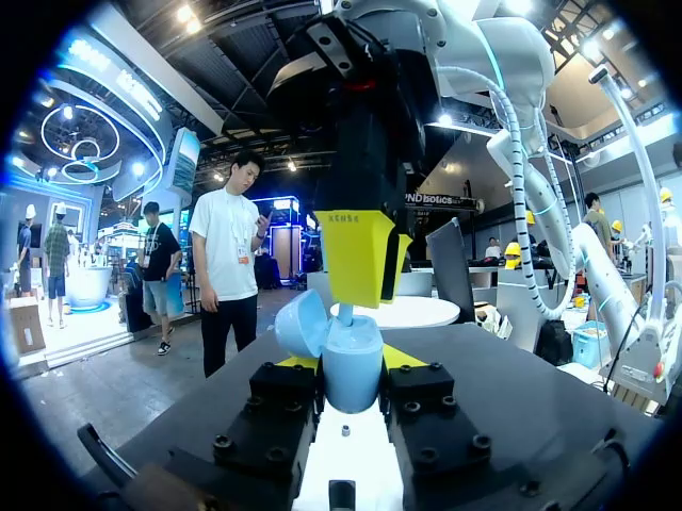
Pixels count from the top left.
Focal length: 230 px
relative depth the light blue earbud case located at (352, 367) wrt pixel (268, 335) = -48.9 centimetres.
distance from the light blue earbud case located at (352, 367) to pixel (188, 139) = 367.6 centimetres.
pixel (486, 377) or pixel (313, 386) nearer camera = Pixel (313, 386).
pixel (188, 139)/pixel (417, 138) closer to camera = Pixel (417, 138).
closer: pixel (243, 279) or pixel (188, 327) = Pixel (243, 279).
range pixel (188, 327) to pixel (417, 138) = 333.3 centimetres.
